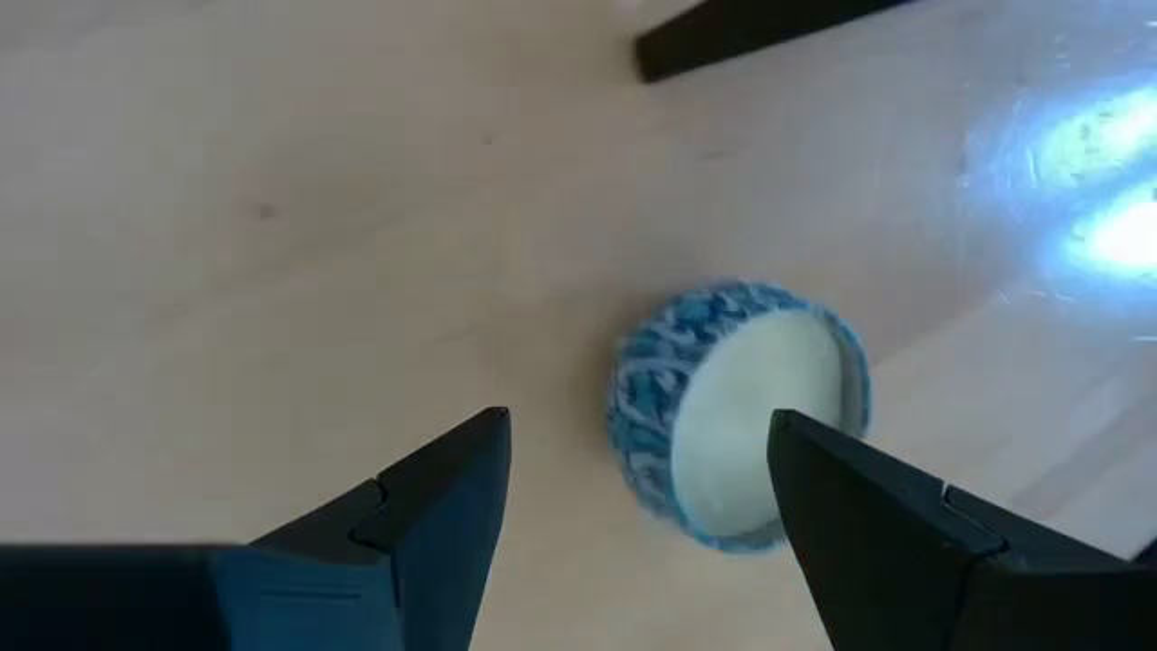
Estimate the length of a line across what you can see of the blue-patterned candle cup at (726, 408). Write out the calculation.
Actual span ~ 5.8 cm
Edge pixels: (651, 509), (807, 303)
Apparent span = sqrt((807 - 651)**2 + (509 - 303)**2) = 258 px
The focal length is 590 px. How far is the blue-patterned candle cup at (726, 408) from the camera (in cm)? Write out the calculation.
Distance = focal length * actual span / apparent span = 590 * 5.8 / 258 = 13.3 cm
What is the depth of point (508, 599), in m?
0.15
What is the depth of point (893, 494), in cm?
7.1
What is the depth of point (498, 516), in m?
0.10
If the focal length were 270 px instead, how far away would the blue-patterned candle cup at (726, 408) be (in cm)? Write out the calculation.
Distance = focal length * actual span / apparent span = 270 * 5.8 / 258 = 6.1 cm
